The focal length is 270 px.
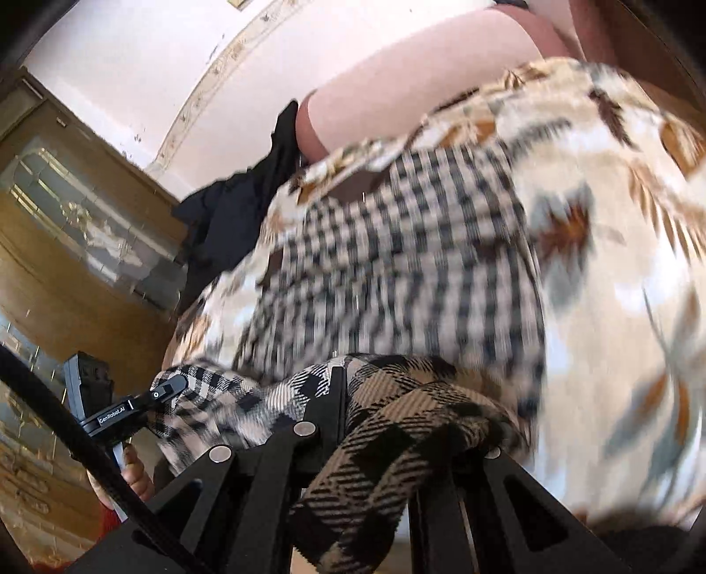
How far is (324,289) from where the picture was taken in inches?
15.05

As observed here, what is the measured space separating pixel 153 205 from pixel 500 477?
1642mm

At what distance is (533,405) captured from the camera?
0.501 ft

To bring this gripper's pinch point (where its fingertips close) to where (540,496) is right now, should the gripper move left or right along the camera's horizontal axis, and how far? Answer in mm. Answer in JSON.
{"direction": "right", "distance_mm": 46}

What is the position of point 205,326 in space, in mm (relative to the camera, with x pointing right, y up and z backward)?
(-364, -58, -624)

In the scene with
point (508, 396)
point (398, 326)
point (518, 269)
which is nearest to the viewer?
point (508, 396)

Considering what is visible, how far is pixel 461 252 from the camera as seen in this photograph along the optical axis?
10.51 inches

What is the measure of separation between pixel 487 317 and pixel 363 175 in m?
0.347

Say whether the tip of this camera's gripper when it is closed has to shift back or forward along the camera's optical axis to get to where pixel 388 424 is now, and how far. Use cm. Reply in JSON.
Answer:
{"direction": "back", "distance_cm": 6.0}

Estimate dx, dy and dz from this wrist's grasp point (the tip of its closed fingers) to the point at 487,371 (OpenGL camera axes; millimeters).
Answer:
(109, -18, -60)

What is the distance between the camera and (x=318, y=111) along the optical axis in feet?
2.045

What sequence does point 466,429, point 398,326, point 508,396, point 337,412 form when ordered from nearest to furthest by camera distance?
point 466,429 < point 337,412 < point 508,396 < point 398,326

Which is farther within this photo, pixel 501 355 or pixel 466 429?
pixel 501 355

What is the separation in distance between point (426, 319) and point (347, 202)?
0.873ft

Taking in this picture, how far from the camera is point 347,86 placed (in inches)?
21.86

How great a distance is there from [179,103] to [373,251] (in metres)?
1.222

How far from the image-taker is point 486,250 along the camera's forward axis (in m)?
0.248

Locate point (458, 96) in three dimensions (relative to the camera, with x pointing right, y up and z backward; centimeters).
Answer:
(25.4, 47.6, -45.1)

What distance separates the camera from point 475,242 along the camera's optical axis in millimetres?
262

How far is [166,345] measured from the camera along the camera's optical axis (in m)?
1.134

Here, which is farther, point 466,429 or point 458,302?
point 458,302

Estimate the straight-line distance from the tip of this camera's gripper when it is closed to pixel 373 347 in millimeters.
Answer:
154

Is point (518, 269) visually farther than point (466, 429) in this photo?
Yes

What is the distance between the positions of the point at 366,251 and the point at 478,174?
0.189m

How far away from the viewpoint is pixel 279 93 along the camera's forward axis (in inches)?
30.30

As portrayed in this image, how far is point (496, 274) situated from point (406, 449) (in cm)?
22.0

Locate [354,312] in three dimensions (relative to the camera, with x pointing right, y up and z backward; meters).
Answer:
(0.007, -0.011, -0.327)
